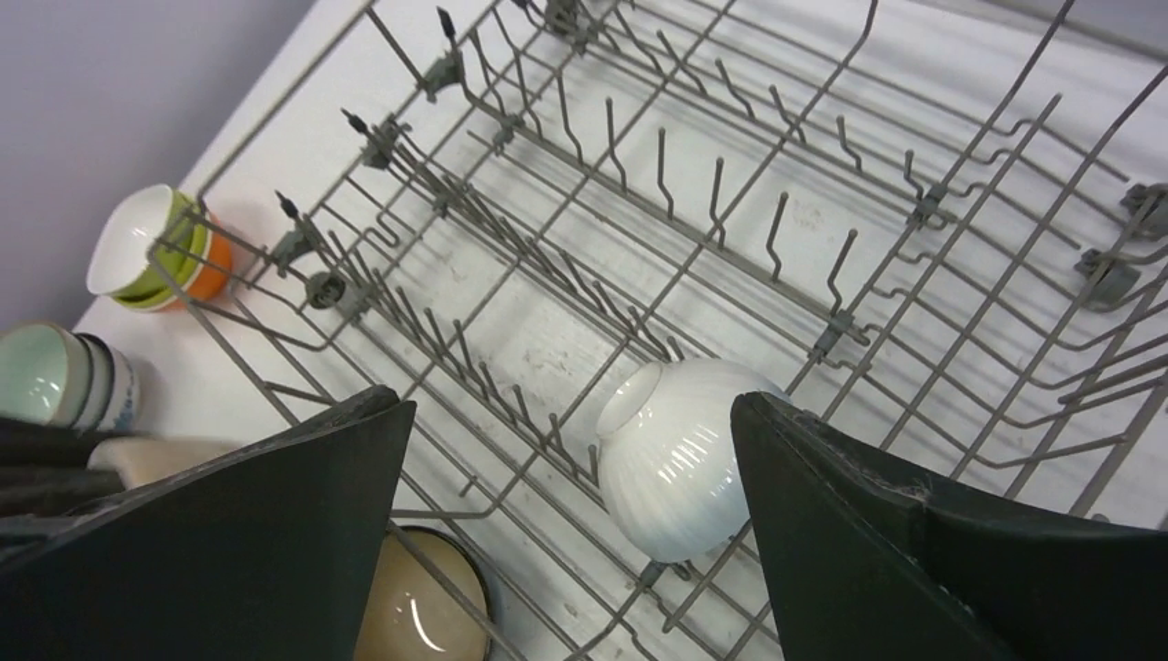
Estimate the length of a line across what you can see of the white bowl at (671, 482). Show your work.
Actual size ≈ 10.5 cm
Opposite edges: (644, 552), (710, 360)
Apparent size = √((710 - 644)² + (552 - 360)²) = 203 px
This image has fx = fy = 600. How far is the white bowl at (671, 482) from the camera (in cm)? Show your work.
Depth = focal length · actual size / apparent size = 600 · 10.5 / 203 = 31.0 cm
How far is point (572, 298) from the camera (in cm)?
48.5
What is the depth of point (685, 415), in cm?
29.9
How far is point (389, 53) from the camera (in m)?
0.616
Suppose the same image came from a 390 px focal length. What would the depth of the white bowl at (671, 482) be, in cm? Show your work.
Depth = focal length · actual size / apparent size = 390 · 10.5 / 203 = 20.2 cm
